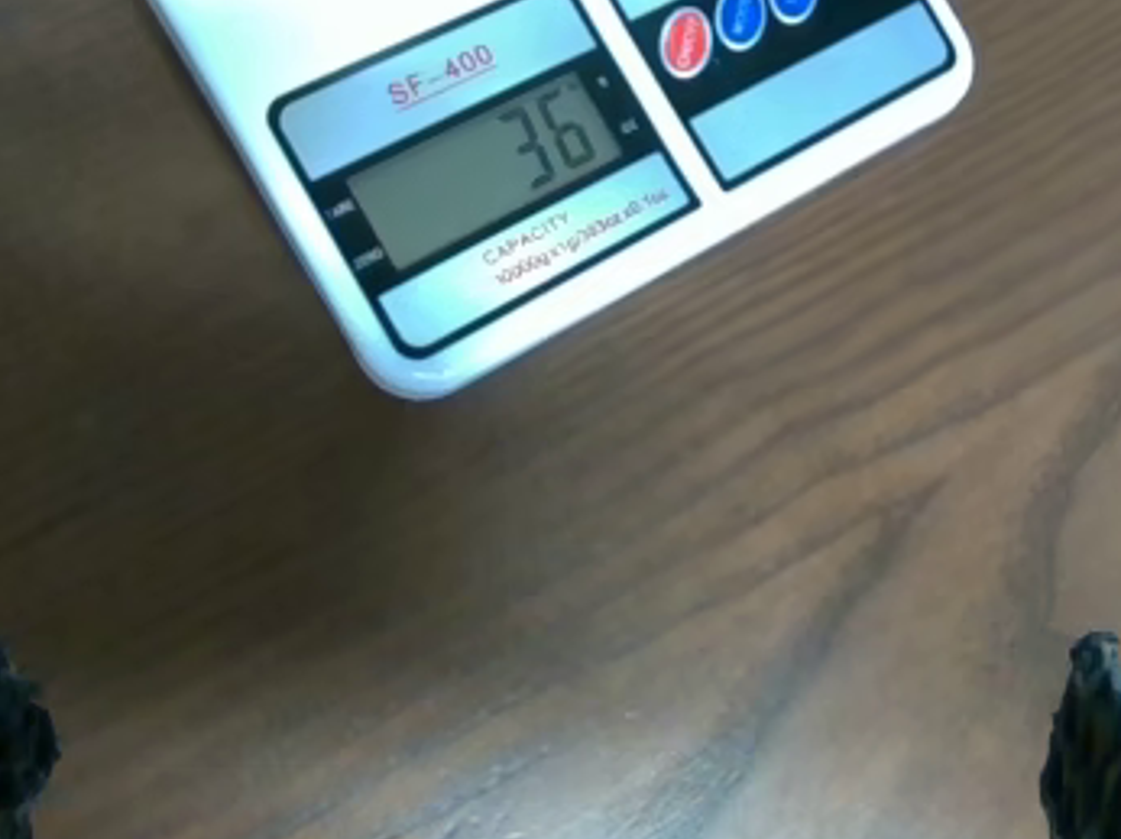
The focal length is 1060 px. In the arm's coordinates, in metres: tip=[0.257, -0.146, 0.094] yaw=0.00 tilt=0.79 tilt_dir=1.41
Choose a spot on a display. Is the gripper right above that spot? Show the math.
Display: at (536, 140)
Spot straight below the gripper: (457, 712)
Gap right in the image: about 0.009 m
Gap up in the image: about 0.105 m
Image right, in the arm's axes = (cos(yaw), sin(yaw)) = (cos(0.00), sin(0.00)) = (1.000, 0.000)
Image up, in the arm's axes = (-sin(yaw), cos(yaw)) = (0.000, 1.000)
Move = gap right * image right + gap up * image up = 0.009 * (1.000, 0.000) + 0.105 * (0.000, 1.000) = (0.009, 0.105) m
Target = tip + move = (0.257, -0.146) + (0.009, 0.105) = (0.266, -0.041) m
Length of the move = sqrt(0.009^2 + 0.105^2) = 0.105 m
Lined up (within 0.02 m)? 0.105 >= 0.02, so no
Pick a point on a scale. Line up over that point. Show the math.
Scale: at (552, 4)
Spot straight below the gripper: (457, 712)
Gap right in the image: about 0.012 m
Gap up in the image: about 0.134 m
Image right, in the arm's axes = (cos(yaw), sin(yaw)) = (cos(0.00), sin(0.00)) = (1.000, 0.000)
Image up, in the arm's axes = (-sin(yaw), cos(yaw)) = (0.000, 1.000)
Move = gap right * image right + gap up * image up = 0.012 * (1.000, 0.000) + 0.134 * (0.000, 1.000) = (0.012, 0.134) m
Target = tip + move = (0.257, -0.146) + (0.012, 0.134) = (0.269, -0.012) m
Length of the move = sqrt(0.012^2 + 0.134^2) = 0.135 m
Lined up already (within 0.02 m)? 0.135 >= 0.02, so no
